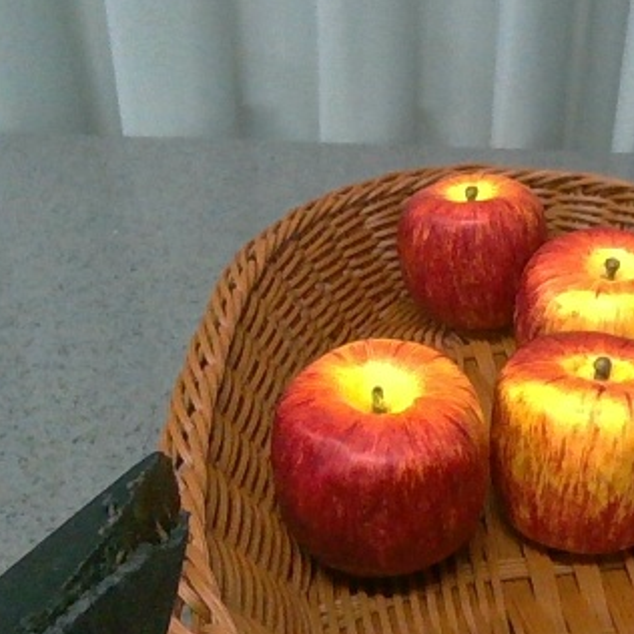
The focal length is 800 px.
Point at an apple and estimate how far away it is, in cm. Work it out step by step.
Position in the image: (592, 438)
Edges: (592, 332), (592, 554)
Size in pixels = 554 - 332 = 222 px
True size ≈ 7.3 cm
Distance from the camera = focal length × true size / size in pixels = 800 × 7.3 / 222 = 26.3 cm
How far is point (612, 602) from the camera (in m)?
0.251
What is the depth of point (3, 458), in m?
0.324
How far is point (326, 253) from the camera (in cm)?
38.2
